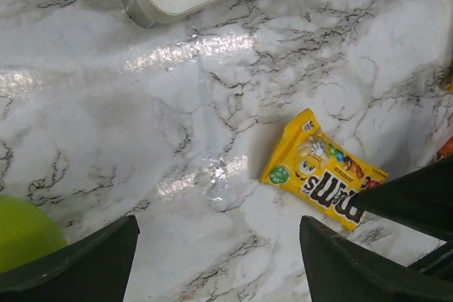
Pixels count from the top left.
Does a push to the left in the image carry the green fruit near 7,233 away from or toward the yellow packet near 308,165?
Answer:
away from
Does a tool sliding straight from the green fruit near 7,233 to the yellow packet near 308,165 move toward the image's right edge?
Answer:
yes
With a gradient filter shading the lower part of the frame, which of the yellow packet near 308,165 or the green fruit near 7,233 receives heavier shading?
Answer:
the green fruit
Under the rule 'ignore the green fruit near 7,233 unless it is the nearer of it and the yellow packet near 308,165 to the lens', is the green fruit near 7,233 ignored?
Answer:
no
